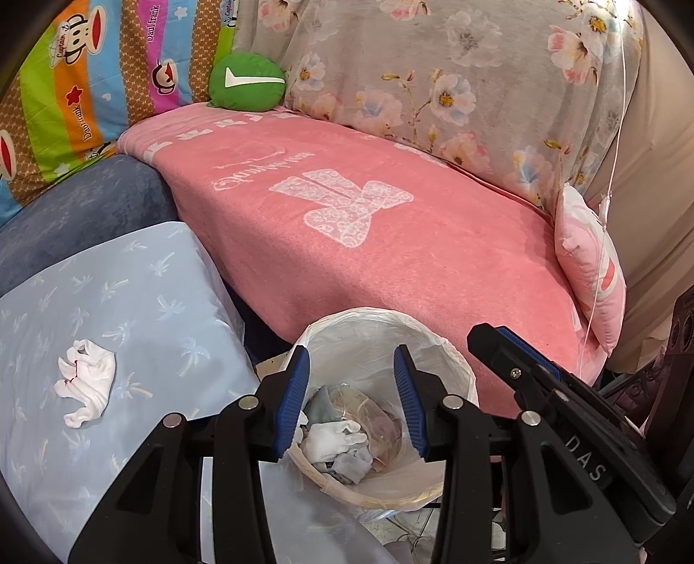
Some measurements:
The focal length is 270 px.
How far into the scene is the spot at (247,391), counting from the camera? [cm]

25.7cm

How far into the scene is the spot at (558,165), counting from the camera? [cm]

59.0cm

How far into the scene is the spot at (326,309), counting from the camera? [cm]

41.3cm

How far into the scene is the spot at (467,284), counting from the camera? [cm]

40.6cm

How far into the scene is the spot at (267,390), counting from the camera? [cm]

8.9cm

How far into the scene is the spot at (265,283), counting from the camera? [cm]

47.5cm

